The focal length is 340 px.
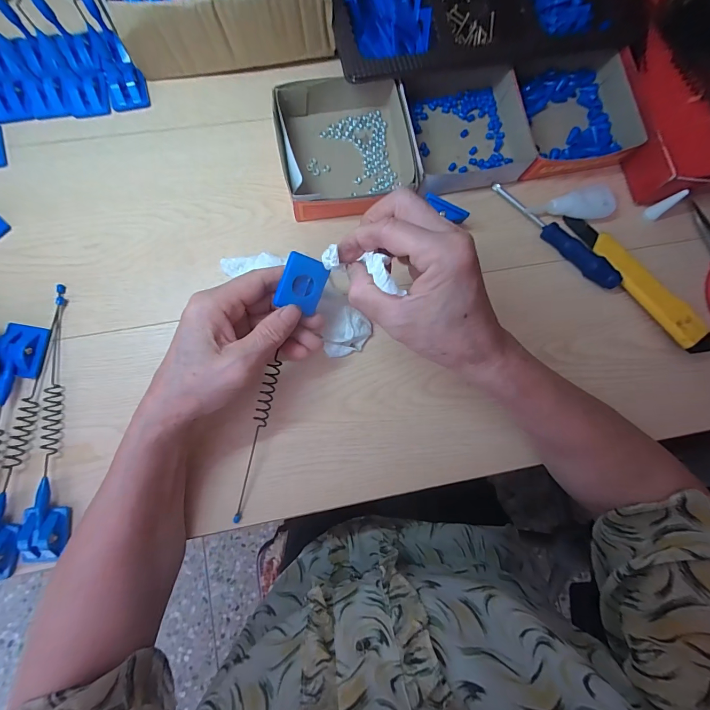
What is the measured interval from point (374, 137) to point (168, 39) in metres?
0.203

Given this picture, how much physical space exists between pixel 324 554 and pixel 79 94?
545 mm

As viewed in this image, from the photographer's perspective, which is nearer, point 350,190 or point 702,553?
point 702,553

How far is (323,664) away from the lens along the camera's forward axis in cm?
24.6

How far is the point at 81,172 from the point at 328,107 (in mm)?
248

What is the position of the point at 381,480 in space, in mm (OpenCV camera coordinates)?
(25, 119, 324)

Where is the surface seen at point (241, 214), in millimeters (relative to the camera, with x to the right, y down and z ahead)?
(-112, -138, 336)

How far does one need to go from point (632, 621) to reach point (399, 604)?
157mm

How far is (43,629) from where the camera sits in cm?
23.1

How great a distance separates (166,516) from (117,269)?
0.227 metres

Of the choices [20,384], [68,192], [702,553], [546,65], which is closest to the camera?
[702,553]

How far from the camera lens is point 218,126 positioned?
35.3cm

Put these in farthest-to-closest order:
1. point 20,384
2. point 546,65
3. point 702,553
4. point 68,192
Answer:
point 546,65 → point 68,192 → point 20,384 → point 702,553

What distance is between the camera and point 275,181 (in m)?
0.347

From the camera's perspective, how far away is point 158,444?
0.239m

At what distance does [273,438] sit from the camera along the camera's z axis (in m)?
0.314

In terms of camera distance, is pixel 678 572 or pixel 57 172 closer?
pixel 678 572

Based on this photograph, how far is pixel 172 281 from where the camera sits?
323 mm

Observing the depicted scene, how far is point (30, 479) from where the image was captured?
29.5cm

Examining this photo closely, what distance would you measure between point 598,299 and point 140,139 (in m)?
0.480

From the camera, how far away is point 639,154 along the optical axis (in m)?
0.340

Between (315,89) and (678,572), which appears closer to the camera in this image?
(678,572)

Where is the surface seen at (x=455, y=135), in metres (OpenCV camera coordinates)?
(0.106, -0.230, 0.359)
